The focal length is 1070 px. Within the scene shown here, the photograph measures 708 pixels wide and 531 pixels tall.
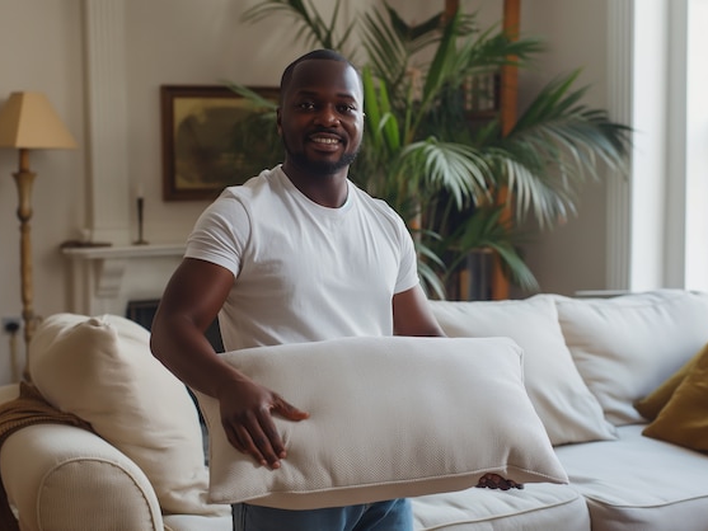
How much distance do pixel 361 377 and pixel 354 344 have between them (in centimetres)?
5

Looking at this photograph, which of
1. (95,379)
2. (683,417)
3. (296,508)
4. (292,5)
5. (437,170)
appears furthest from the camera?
(292,5)

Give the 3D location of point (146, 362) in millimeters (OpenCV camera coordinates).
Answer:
(-488, 229, 2516)

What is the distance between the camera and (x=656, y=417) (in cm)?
328

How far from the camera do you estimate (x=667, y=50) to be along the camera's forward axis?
448 centimetres

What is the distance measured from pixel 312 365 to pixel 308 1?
160 inches

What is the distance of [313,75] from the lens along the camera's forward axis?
1.49 metres

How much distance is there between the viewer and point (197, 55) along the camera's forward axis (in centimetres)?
521

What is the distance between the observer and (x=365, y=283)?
154cm

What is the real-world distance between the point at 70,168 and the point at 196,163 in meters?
0.60

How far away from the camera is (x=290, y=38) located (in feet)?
17.5

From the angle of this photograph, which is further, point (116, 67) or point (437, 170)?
point (116, 67)

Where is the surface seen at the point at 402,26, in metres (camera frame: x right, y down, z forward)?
(0.22, -1.07, 4.78)

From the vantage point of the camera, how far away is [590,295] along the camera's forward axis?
150 inches

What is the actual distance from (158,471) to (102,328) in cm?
35

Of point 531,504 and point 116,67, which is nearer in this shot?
point 531,504

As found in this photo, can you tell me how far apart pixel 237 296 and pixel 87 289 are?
12.1 ft

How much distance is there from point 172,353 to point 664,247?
139 inches

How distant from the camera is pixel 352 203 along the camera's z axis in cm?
159

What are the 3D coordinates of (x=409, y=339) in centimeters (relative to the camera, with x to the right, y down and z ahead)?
(8, 11, 162)

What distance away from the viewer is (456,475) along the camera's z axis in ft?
5.07

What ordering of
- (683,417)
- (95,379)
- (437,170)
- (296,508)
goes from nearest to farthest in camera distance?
(296,508) < (95,379) < (683,417) < (437,170)

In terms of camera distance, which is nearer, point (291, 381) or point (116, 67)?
point (291, 381)
